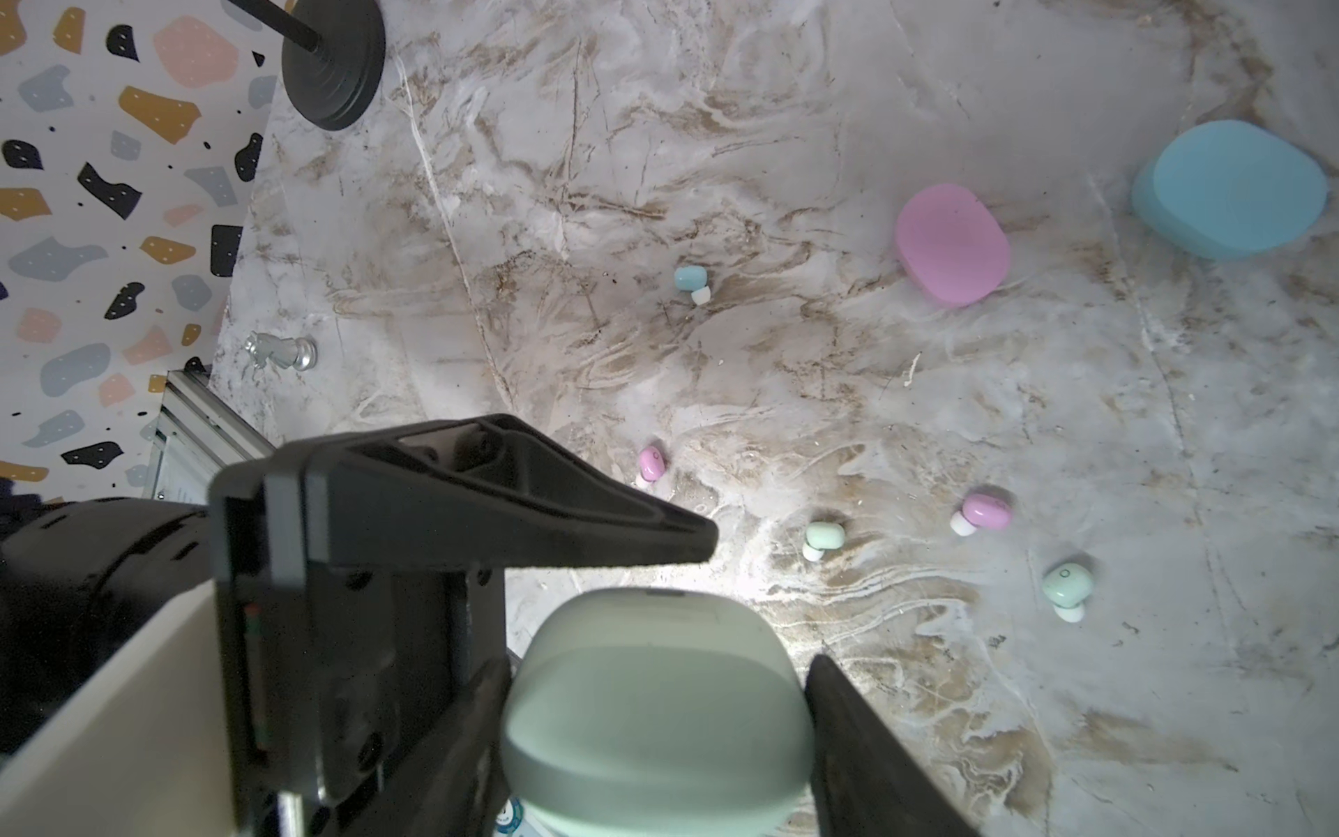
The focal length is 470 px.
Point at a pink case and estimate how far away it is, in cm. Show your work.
Pixel: (950, 242)
Edges: (912, 198), (989, 293)
Size in pixels = sqrt((989 - 912)**2 + (293 - 198)**2) = 122 px
Actual size ~ 5.9 cm
Depth = focal length * actual size / size in pixels = 470 * 5.9 / 122 = 22.7 cm
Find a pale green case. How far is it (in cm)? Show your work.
Pixel: (653, 747)
Edges: (504, 712), (808, 712)
Size in pixels = 808 - 504 = 304 px
Actual size ~ 5.6 cm
Depth = focal length * actual size / size in pixels = 470 * 5.6 / 304 = 8.7 cm
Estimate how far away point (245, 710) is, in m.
0.099
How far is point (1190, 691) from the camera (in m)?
0.227
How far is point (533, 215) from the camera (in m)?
0.353
